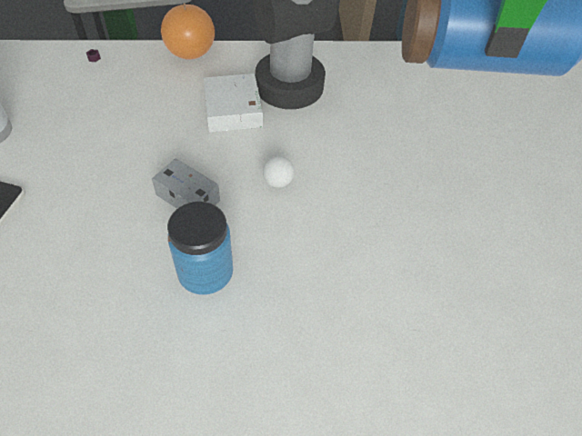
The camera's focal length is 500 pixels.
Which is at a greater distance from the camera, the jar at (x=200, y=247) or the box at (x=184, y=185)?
box
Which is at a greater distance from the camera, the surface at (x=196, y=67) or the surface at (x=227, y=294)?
surface at (x=196, y=67)
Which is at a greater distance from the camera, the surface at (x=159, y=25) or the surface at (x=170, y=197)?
surface at (x=159, y=25)
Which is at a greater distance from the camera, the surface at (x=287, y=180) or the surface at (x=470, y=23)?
surface at (x=287, y=180)
